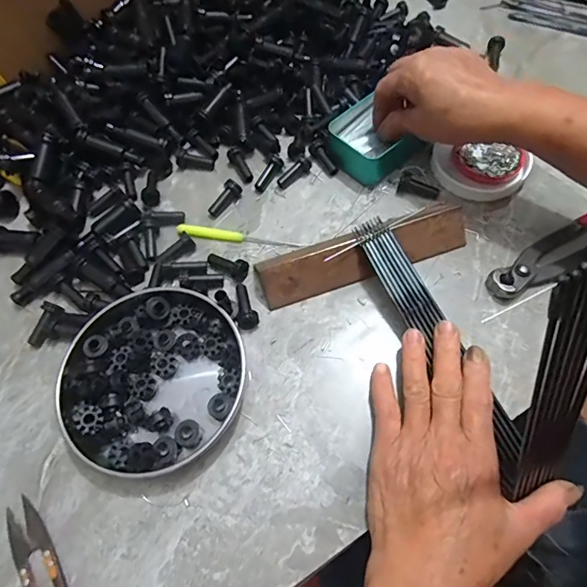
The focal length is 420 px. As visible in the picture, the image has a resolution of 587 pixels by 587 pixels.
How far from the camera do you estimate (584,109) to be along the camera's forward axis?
0.980 ft

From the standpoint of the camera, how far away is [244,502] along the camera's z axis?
0.29 meters

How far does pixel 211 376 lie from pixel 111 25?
42.8cm

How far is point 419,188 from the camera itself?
39.8cm

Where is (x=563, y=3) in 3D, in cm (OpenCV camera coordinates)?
(33.8, -36.3, 52.8)

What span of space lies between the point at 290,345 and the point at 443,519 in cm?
16.0

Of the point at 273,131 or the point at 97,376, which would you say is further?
the point at 273,131

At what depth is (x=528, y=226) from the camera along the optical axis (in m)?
0.39

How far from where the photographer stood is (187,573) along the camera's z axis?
27.7 centimetres

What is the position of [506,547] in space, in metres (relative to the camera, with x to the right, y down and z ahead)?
(0.127, 0.151, 0.250)

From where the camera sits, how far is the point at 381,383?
0.31 m

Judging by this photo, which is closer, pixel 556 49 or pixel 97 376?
pixel 97 376

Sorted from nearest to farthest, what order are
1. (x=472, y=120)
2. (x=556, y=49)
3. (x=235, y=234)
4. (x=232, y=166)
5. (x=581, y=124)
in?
(x=581, y=124), (x=472, y=120), (x=235, y=234), (x=232, y=166), (x=556, y=49)

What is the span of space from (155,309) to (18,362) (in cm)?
12.9

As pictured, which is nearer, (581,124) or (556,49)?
(581,124)

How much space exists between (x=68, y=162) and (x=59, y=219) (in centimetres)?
8.2

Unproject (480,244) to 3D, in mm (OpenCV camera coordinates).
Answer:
(167, -43, 376)

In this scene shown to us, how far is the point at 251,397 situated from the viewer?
328 millimetres

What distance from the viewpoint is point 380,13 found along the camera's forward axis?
1.764 feet

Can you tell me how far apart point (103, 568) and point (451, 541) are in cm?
22.5

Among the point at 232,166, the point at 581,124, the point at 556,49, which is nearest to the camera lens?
the point at 581,124

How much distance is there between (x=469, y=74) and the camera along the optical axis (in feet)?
1.09

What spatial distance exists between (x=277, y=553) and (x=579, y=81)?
1.824 ft
